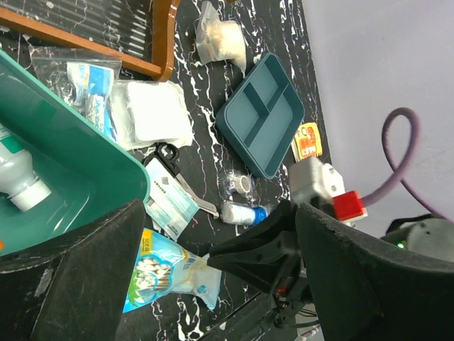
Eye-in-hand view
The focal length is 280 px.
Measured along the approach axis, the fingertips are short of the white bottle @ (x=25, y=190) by 5.8 centimetres.
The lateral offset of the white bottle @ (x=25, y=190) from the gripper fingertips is 16.8 centimetres to the left.
